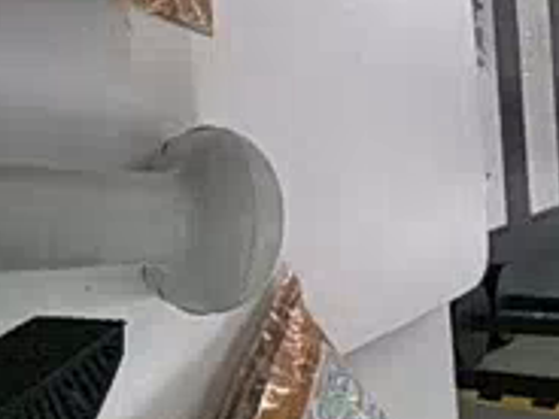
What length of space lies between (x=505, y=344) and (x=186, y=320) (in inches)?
103.66

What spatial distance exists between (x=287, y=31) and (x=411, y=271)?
0.652 ft

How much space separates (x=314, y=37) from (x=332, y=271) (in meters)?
0.14

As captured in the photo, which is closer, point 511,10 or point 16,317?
point 16,317

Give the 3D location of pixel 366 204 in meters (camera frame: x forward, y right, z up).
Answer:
(0.420, 0.056, 0.003)

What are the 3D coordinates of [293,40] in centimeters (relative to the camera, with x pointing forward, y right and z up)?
(36.3, 0.8, 9.4)

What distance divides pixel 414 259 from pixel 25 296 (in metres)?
0.29

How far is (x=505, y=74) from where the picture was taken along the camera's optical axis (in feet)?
9.13

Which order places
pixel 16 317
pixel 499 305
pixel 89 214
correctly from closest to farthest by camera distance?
pixel 89 214, pixel 16 317, pixel 499 305

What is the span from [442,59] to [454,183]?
101mm

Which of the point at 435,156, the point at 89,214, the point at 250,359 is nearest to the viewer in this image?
the point at 89,214

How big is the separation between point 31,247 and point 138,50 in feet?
0.37

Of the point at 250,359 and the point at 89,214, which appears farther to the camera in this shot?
the point at 250,359

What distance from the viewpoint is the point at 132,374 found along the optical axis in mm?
283

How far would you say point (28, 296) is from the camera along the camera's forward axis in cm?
24.6

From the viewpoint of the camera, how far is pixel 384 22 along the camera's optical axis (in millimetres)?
441

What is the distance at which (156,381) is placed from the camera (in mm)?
292

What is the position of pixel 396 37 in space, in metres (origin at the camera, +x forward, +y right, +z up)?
(0.453, 0.083, 0.122)

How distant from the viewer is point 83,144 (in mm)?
263

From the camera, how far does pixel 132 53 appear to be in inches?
11.02

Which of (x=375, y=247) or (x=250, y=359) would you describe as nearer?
(x=250, y=359)

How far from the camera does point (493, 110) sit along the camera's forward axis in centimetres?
265.7

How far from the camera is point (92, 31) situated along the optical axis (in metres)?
0.27
